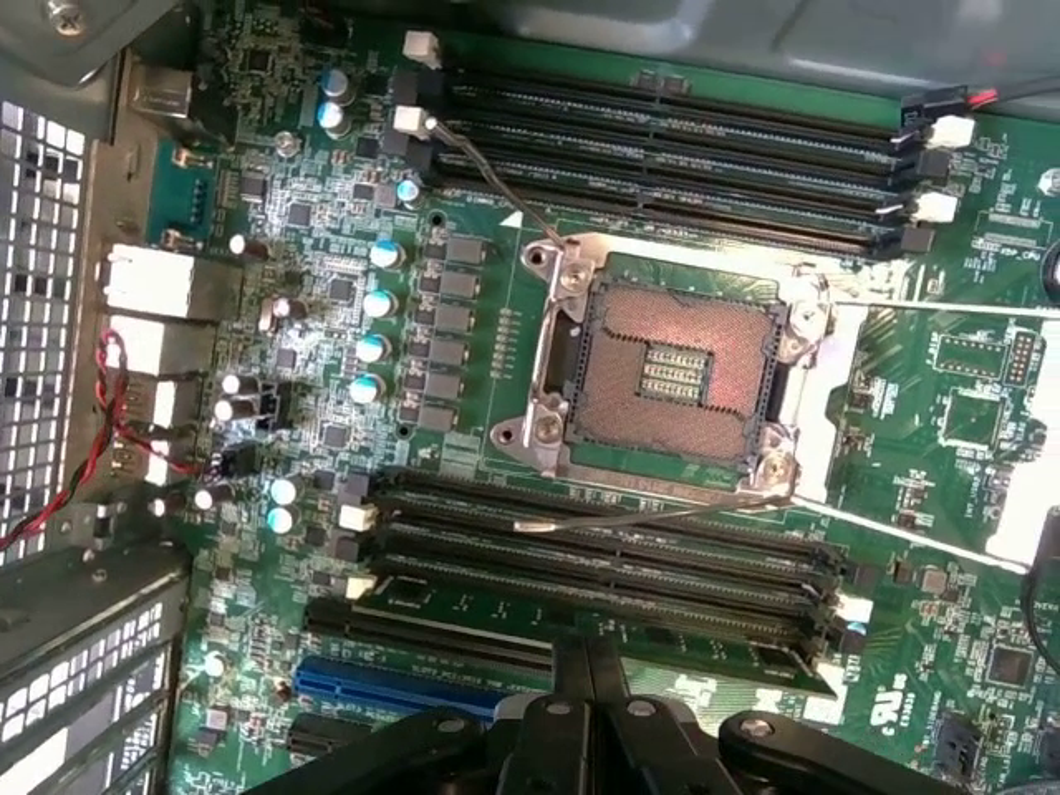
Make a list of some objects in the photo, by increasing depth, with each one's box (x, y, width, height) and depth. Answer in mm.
red and black cable: [967, 76, 93, 35], 179 mm
red and black cable: [0, 330, 197, 225], 190 mm
green motherboard: [147, 2, 913, 793], 199 mm

